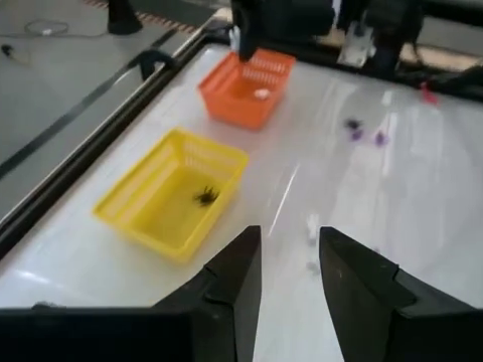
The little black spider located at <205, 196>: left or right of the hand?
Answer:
Looks like left.
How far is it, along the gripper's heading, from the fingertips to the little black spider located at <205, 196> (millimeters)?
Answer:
290 mm ahead.
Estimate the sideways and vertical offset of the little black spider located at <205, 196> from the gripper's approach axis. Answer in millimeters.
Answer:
Move the gripper 83 mm left and 101 mm down.
